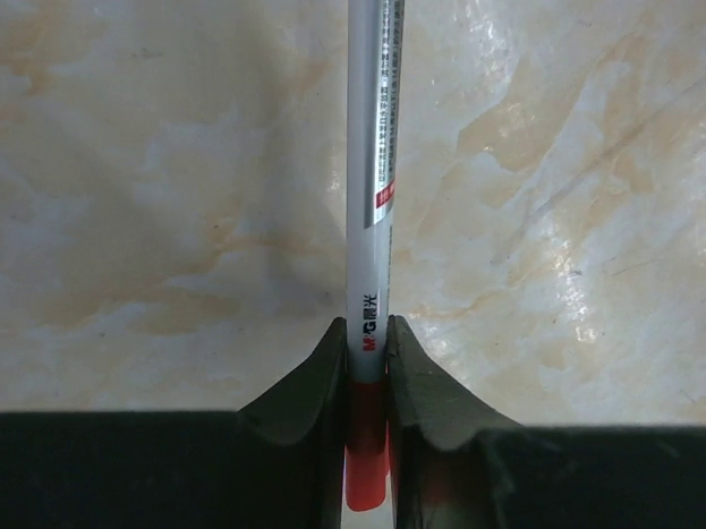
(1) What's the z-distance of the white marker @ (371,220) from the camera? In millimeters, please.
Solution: 99 millimeters
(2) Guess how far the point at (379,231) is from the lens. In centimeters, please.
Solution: 10 centimeters
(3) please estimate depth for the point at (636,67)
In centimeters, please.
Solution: 14 centimeters
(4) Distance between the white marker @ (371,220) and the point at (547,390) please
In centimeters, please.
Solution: 15 centimeters
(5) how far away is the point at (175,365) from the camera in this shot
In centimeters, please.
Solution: 15 centimeters
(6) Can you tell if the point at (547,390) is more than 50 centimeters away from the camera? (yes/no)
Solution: No
